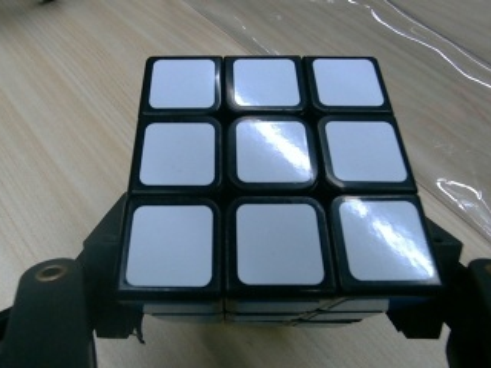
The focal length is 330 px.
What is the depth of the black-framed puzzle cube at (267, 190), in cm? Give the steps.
Real size: about 6.1 cm
Edge pixels: (128, 190), (416, 190)
Size in the image = 416 - 128 = 288 px
Depth = focal length * real size / size in the image = 330 * 6.1 / 288 = 7.0 cm
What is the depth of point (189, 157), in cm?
7.4
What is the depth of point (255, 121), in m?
0.078
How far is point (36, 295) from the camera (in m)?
0.060
